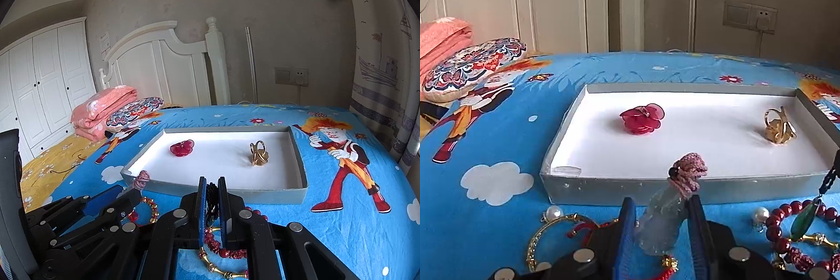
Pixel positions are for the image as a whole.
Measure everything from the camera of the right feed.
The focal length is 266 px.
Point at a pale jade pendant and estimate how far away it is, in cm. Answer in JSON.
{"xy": [659, 229], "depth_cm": 12.3}
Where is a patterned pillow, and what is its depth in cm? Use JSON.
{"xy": [475, 70], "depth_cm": 57.0}
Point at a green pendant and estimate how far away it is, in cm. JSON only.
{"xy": [803, 223], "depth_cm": 14.9}
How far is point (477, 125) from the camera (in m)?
0.305
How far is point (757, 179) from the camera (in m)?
0.192
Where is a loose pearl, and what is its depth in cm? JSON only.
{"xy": [761, 214], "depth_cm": 18.8}
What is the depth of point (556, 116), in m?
0.324
